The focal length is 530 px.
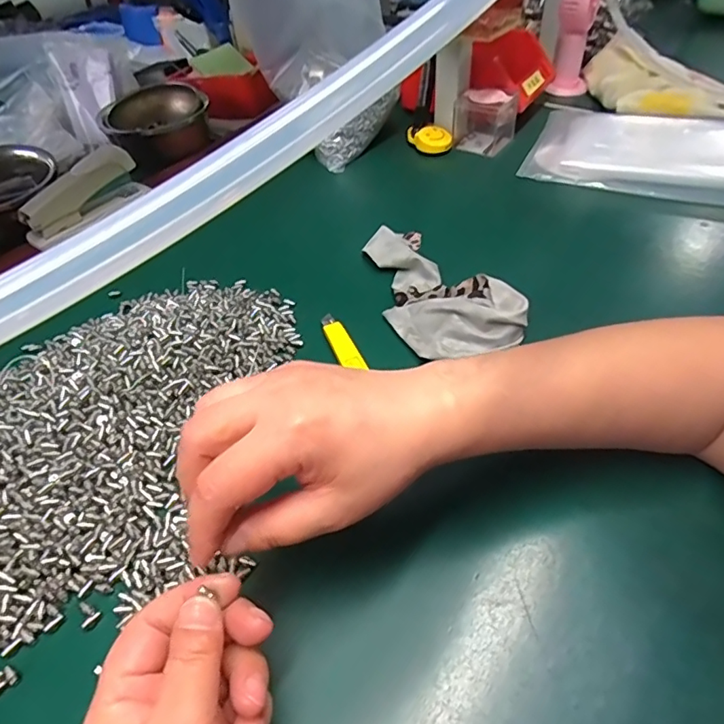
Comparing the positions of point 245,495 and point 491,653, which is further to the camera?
point 491,653

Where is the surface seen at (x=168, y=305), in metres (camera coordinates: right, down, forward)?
(-0.160, -0.047, 0.435)

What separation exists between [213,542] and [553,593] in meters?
0.174

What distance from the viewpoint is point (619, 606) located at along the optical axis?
0.264 meters

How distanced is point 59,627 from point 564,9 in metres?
0.843

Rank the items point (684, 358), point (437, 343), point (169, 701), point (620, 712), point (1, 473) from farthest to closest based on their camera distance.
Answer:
point (437, 343)
point (1, 473)
point (684, 358)
point (620, 712)
point (169, 701)

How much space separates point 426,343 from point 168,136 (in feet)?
1.437

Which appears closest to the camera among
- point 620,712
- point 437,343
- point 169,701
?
point 169,701

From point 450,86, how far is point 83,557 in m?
0.597

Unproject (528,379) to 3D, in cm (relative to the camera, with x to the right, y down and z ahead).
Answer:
(8.2, 0.9, 25.9)

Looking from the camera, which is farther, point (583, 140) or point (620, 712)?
point (583, 140)

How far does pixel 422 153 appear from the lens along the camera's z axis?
24.74 inches

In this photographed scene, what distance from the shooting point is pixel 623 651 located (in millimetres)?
250

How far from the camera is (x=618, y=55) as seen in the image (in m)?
0.721

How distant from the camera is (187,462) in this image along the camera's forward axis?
227 millimetres

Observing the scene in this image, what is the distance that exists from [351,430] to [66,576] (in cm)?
19.5

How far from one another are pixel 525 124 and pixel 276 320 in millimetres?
448

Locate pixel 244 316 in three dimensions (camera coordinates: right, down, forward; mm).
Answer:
(-95, -37, 426)

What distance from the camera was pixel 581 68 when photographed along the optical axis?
758mm

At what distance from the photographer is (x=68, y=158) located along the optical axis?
0.663 m

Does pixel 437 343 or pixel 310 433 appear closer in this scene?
pixel 310 433

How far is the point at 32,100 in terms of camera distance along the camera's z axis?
0.679m

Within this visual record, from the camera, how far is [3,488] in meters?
0.308
